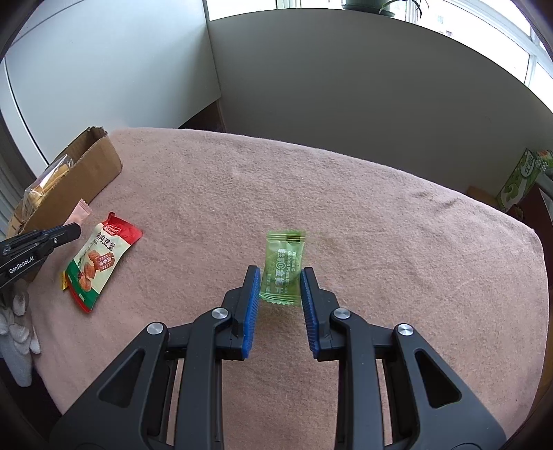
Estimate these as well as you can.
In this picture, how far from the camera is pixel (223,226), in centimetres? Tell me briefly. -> Depth: 17.4 cm.
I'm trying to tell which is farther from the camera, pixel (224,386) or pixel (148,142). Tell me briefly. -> Looks like pixel (148,142).
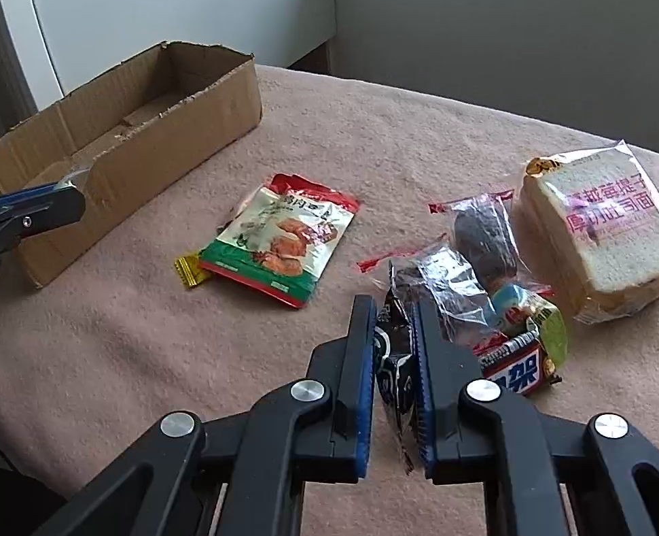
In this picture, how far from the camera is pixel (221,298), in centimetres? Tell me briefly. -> Depth: 24.8 cm.
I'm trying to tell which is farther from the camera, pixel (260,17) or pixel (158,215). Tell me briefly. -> Looks like pixel (260,17).
